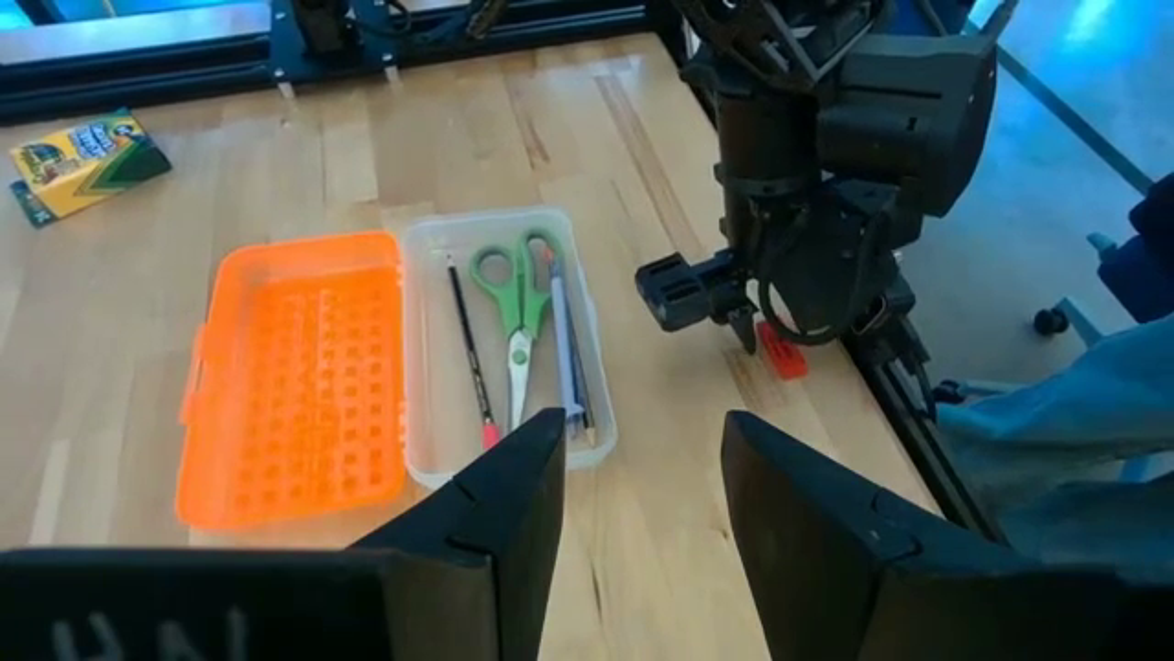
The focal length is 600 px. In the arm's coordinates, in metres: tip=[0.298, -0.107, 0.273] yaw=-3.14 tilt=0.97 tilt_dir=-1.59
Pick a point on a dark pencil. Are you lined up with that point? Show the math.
Dark pencil: pixel (474, 368)
Going straight down, the gripper lands at: (598, 657)
Error right in the image ≈ -0.090 m
Error up in the image ≈ 0.183 m
Image right, in the arm's axes = (cos(yaw), sin(yaw)) = (cos(-3.14), sin(-3.14)) = (-1.000, -0.002)
Image up, in the arm's axes = (-sin(yaw), cos(yaw)) = (0.002, -1.000)
Move = error right × image right + error up × image up = -0.090 × (-1.000, -0.002) + 0.183 × (0.002, -1.000) = (0.090, -0.183) m
Target = tip + move = (0.298, -0.107) + (0.090, -0.183) = (0.388, -0.290) m
Length of the move = √(0.090² + (-0.183)²) = 0.204 m
Lined up (within 0.02 m)? 0.204 ≥ 0.02, so no
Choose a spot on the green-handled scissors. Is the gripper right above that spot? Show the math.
Green-handled scissors: pixel (516, 292)
Going straight down, the gripper lands at: (598, 657)
Error right in the image ≈ -0.063 m
Error up in the image ≈ 0.244 m
Image right, in the arm's axes = (cos(yaw), sin(yaw)) = (cos(-3.14), sin(-3.14)) = (-1.000, -0.002)
Image up, in the arm's axes = (-sin(yaw), cos(yaw)) = (0.002, -1.000)
Move = error right × image right + error up × image up = -0.063 × (-1.000, -0.002) + 0.244 × (0.002, -1.000) = (0.063, -0.244) m
Target = tip + move = (0.298, -0.107) + (0.063, -0.244) = (0.361, -0.351) m
Length of the move = √(0.063² + (-0.244)²) = 0.252 m
Lined up (within 0.02 m)? 0.252 ≥ 0.02, so no
